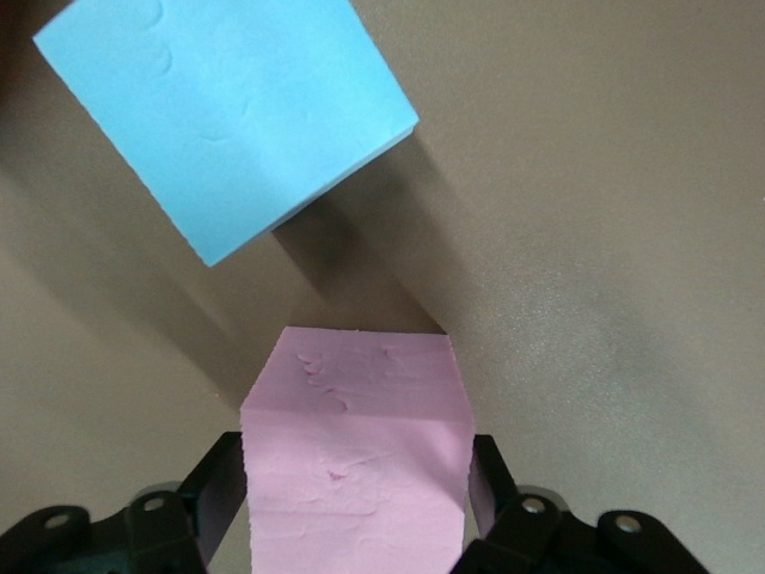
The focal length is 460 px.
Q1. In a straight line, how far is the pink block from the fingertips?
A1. Estimated at 5.0 centimeters.

